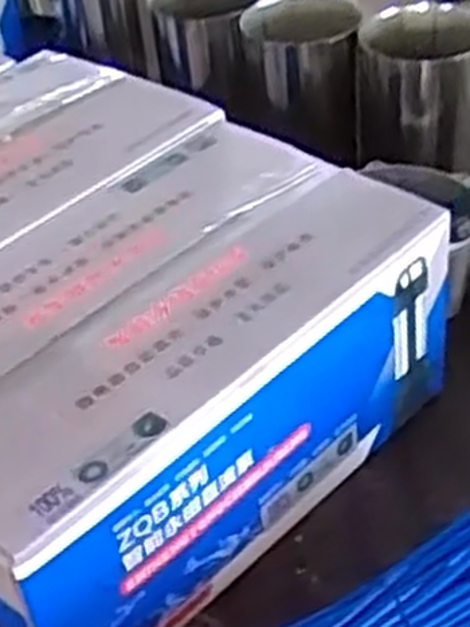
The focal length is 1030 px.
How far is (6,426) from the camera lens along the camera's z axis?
1.972ft

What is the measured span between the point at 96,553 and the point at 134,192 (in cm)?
31.0

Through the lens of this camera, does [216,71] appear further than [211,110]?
Yes

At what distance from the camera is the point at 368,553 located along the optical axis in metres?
0.722

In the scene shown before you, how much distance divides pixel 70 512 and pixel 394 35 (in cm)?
65.3

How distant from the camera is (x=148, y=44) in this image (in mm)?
1173

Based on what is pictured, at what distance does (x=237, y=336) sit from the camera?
2.128 ft

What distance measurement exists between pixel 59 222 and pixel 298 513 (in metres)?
0.277

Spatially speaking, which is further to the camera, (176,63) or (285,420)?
(176,63)

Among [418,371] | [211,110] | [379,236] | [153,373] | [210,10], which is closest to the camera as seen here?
[153,373]

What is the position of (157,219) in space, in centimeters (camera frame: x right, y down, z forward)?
(-5.6, -6.7, 75.4)

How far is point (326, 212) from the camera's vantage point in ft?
2.409

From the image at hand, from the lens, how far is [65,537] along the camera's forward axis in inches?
21.73

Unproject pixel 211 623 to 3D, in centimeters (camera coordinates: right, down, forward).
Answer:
(-1.6, 21.3, 69.2)

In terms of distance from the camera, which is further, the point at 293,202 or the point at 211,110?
the point at 211,110

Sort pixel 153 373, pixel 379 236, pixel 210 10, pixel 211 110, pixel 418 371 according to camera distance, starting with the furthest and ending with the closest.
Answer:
pixel 210 10 → pixel 211 110 → pixel 418 371 → pixel 379 236 → pixel 153 373

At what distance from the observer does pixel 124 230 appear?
75.0cm

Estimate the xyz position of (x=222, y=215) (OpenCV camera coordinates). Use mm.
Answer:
(-9, -70, 751)

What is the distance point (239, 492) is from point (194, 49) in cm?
61.8

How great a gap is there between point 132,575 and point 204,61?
2.271 feet

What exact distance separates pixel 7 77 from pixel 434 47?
406 mm

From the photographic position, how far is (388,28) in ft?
3.368

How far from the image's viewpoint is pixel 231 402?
0.624 meters
